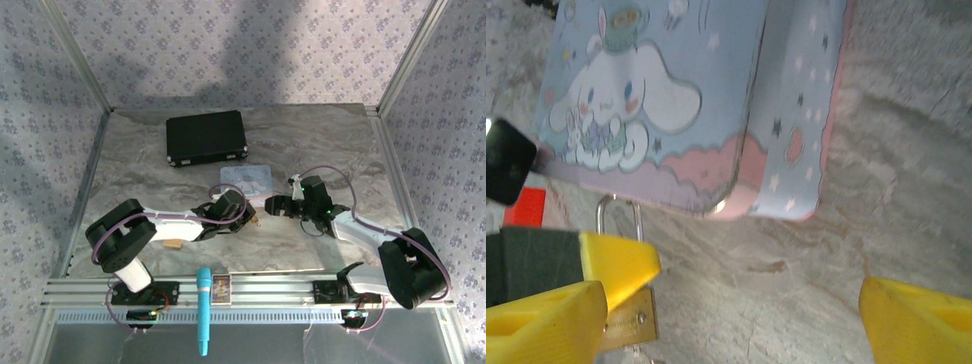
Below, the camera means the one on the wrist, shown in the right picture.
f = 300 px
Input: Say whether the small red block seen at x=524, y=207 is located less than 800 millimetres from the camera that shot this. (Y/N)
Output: Y.
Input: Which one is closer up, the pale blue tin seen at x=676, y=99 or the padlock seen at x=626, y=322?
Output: pale blue tin
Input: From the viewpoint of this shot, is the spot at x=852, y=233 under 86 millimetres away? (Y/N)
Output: N.
